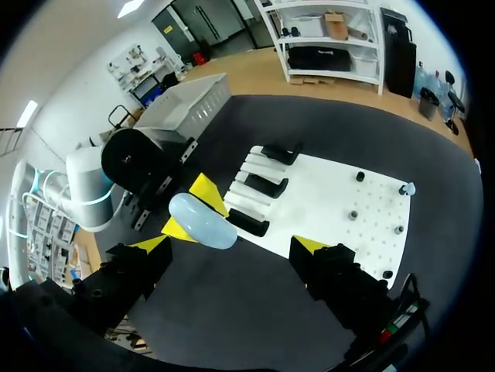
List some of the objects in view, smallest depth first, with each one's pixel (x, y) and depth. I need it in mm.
1. white pegboard: [329, 202]; 199 mm
2. white plastic crate: [186, 109]; 565 mm
3. white metal shelf: [351, 75]; 1125 mm
4. cardboard box: [299, 80]; 1548 mm

